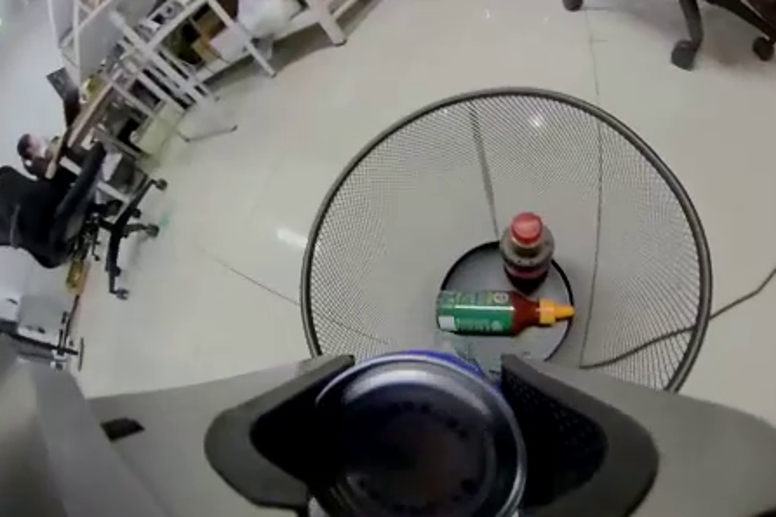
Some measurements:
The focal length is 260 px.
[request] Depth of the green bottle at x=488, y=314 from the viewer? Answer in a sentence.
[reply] The green bottle at x=488, y=314 has a depth from the camera of 0.323 m.
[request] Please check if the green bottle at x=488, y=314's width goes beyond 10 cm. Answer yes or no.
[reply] No
